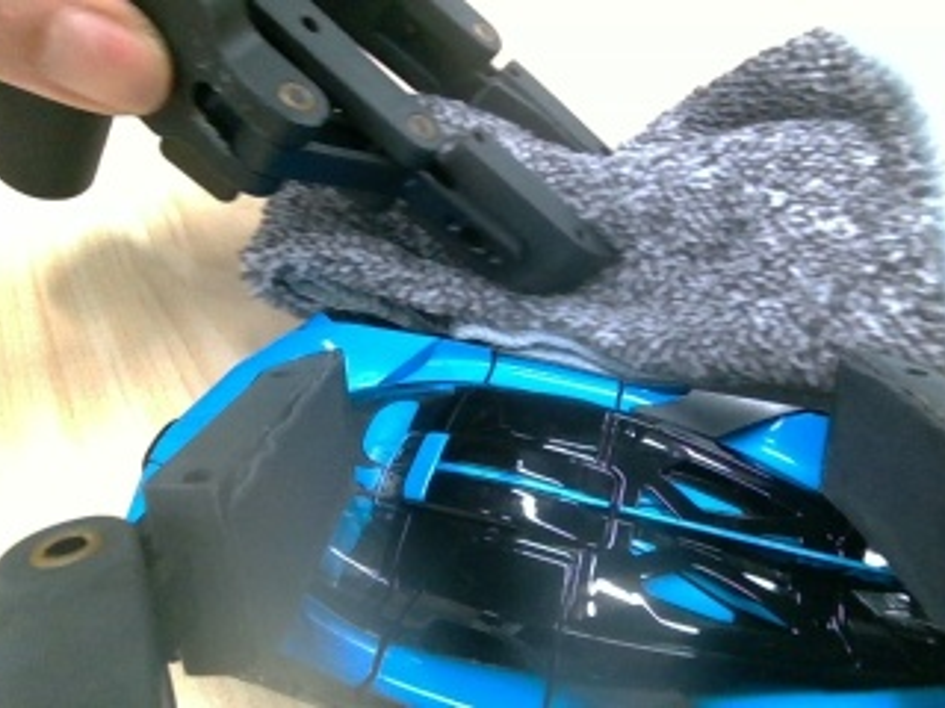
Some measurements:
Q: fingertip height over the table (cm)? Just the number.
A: 2.7
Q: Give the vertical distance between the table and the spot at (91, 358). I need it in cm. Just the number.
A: 0.0
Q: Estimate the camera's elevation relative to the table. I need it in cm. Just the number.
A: 12.2
